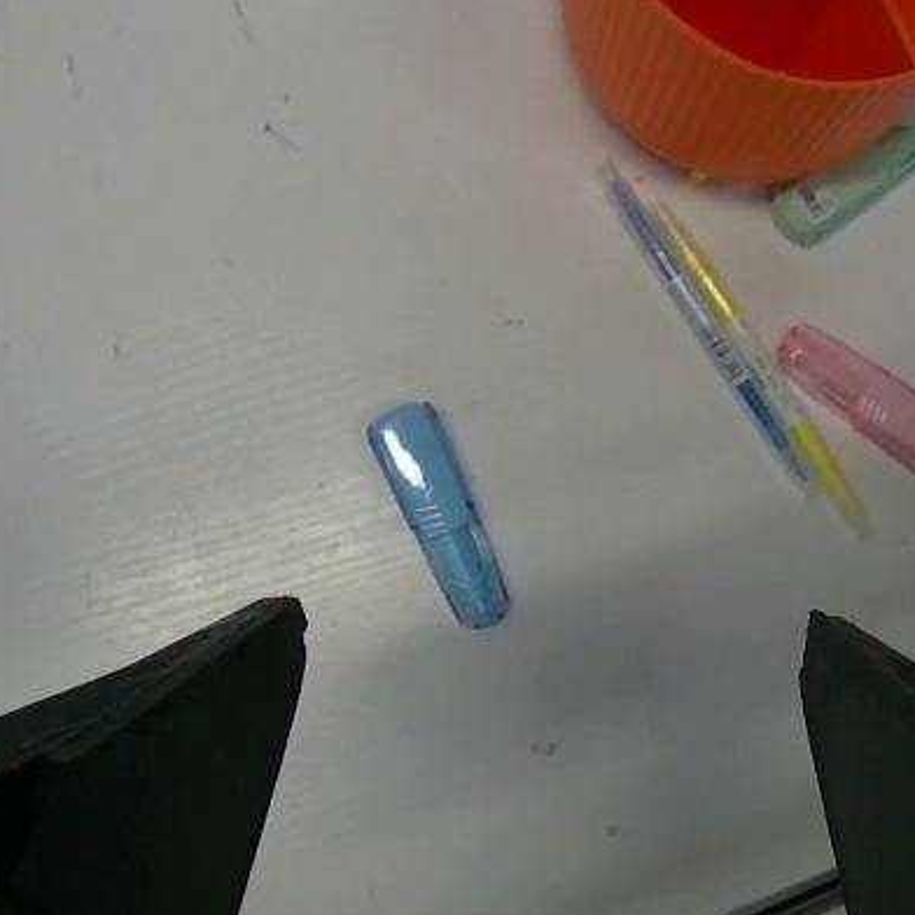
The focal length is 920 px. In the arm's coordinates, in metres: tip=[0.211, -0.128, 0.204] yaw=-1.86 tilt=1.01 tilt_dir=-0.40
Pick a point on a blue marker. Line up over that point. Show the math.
Blue marker: at (706, 327)
Spot straight below the gripper: (483, 628)
Gap right in the image ≈ 0.083 m
Gap up in the image ≈ 0.116 m
Image right, in the arm's axes = (cos(yaw), sin(yaw)) = (cos(-1.86), sin(-1.86)) = (-0.285, -0.958)
Image up, in the arm's axes = (-sin(yaw), cos(yaw)) = (0.958, -0.285)
Move = gap right * image right + gap up * image up = 0.083 * (-0.285, -0.958) + 0.116 * (0.958, -0.285) = (0.087, -0.113) m
Target = tip + move = (0.211, -0.128) + (0.087, -0.113) = (0.298, -0.241) m
Length of the move = sqrt(0.087^2 + (-0.113)^2) = 0.143 m
Already lined up (within 0.02 m)? 0.143 >= 0.02, so no
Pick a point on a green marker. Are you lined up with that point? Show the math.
Green marker: at (813, 206)
Spot straight below the gripper: (483, 628)
Gap right in the image ≈ 0.125 m
Gap up in the image ≈ 0.163 m
Image right, in the arm's axes = (cos(yaw), sin(yaw)) = (cos(-1.86), sin(-1.86)) = (-0.285, -0.958)
Image up, in the arm's axes = (-sin(yaw), cos(yaw)) = (0.958, -0.285)
Move = gap right * image right + gap up * image up = 0.125 * (-0.285, -0.958) + 0.163 * (0.958, -0.285) = (0.121, -0.166) m
Target = tip + move = (0.211, -0.128) + (0.121, -0.166) = (0.332, -0.294) m
Length of the move = sqrt(0.121^2 + (-0.166)^2) = 0.205 m
Lined up (within 0.02 m)? 0.205 >= 0.02, so no
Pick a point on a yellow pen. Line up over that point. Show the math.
Yellow pen: at (813, 451)
Spot straight below the gripper: (483, 628)
Gap right in the image ≈ 0.127 m
Gap up in the image ≈ 0.069 m
Image right, in the arm's axes = (cos(yaw), sin(yaw)) = (cos(-1.86), sin(-1.86)) = (-0.285, -0.958)
Image up, in the arm's axes = (-sin(yaw), cos(yaw)) = (0.958, -0.285)
Move = gap right * image right + gap up * image up = 0.127 * (-0.285, -0.958) + 0.069 * (0.958, -0.285) = (0.030, -0.141) m
Target = tip + move = (0.211, -0.128) + (0.030, -0.141) = (0.241, -0.269) m
Length of the move = sqrt(0.030^2 + (-0.141)^2) = 0.144 m
Already lined up (within 0.02 m)? 0.144 >= 0.02, so no
